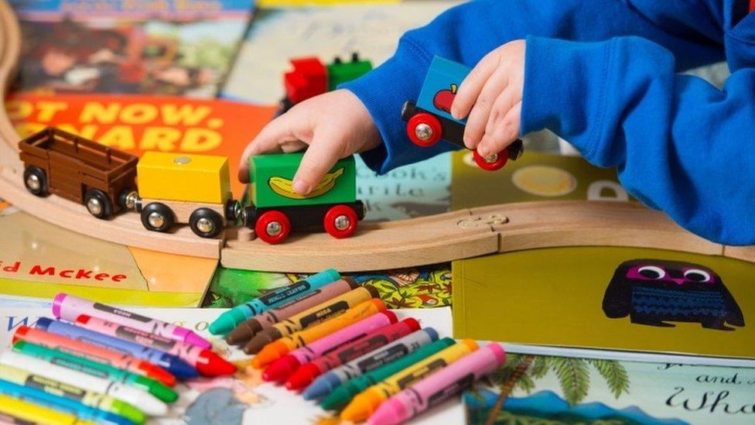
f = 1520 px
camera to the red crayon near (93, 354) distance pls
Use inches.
Maybe 32.5 inches.
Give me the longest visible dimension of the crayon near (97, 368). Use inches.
Estimated 3.6 inches.
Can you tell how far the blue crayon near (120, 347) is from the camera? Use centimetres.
83.4 centimetres from the camera.
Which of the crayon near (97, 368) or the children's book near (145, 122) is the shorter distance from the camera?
The crayon, by the look of it.
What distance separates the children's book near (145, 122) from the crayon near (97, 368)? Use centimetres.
Somewhere around 36.4 centimetres.
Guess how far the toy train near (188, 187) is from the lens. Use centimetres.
It's roughly 94.4 centimetres from the lens.
